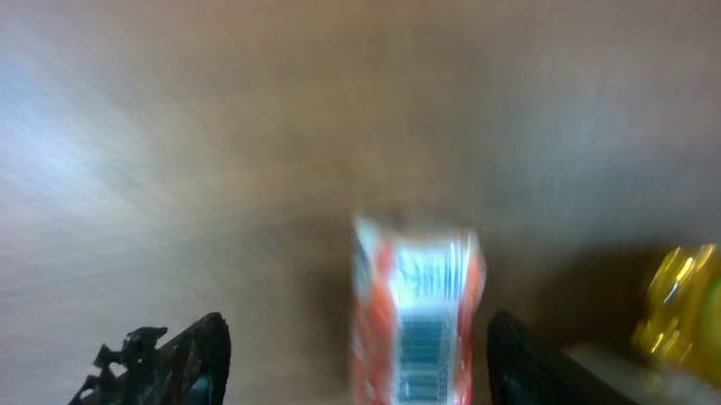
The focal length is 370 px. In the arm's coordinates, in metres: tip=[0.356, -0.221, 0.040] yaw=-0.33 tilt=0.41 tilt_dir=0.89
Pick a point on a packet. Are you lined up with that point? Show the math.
Packet: at (419, 264)
Where the gripper would land: (340, 281)
Error right in the picture ≈ 0.014 m
Error up in the picture ≈ 0.020 m
Picture right, in the arm's axes = (cos(yaw), sin(yaw)) = (cos(-0.33), sin(-0.33)) = (0.946, -0.324)
Picture up, in the arm's axes = (-sin(yaw), cos(yaw)) = (0.324, 0.946)
Move = error right · picture right + error up · picture up = 0.014 · (0.946, -0.324) + 0.020 · (0.324, 0.946) = (0.020, 0.014) m
New position = tip + move = (0.356, -0.221) + (0.020, 0.014) = (0.376, -0.207) m
Distance to move = √(0.020² + 0.014²) = 0.024 m
Lined up (within 0.02 m)? 0.024 ≥ 0.02, so no
